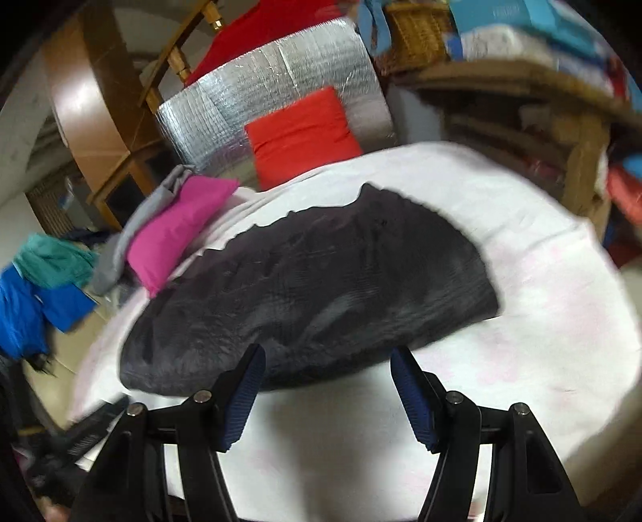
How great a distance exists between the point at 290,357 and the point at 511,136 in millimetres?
844

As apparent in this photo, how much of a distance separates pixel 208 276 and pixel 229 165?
0.918 meters

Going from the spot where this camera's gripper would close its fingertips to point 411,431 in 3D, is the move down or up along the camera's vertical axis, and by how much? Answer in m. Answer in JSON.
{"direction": "down", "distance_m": 0.094}

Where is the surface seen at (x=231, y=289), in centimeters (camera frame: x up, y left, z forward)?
(-1.0, 11.2, 28.2)

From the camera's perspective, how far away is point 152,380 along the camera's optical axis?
0.797ft

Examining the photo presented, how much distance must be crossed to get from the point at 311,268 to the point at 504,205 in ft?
1.109

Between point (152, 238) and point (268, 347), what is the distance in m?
0.558

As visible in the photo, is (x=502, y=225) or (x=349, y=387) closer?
(x=349, y=387)

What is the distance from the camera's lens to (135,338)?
30.2 cm

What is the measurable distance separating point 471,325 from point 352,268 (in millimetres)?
132

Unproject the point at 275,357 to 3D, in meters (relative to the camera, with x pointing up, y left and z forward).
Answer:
(-0.064, 0.042, 0.200)

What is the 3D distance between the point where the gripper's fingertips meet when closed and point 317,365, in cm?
7.3

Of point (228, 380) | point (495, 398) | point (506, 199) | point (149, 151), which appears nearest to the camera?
point (228, 380)

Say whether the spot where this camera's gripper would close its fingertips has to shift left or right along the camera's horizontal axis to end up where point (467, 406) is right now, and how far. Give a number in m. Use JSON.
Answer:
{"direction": "right", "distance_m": 0.047}

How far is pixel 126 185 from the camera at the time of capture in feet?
2.614

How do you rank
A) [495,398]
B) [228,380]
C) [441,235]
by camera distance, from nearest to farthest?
[228,380], [495,398], [441,235]

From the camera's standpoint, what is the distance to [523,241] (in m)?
0.251

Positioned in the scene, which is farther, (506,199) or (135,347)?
(506,199)

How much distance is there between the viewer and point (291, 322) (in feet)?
0.689

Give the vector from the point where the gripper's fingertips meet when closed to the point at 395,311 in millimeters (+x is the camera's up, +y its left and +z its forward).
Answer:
(13, -53, 55)

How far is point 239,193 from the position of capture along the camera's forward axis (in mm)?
746

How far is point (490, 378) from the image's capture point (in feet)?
0.556

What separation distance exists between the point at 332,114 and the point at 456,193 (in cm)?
66.8

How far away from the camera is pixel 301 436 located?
0.202 meters

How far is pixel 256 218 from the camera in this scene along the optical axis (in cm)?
61.6

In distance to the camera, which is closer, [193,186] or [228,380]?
[228,380]

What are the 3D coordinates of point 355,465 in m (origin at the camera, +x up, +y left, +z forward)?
(-0.159, -0.026, 0.169)
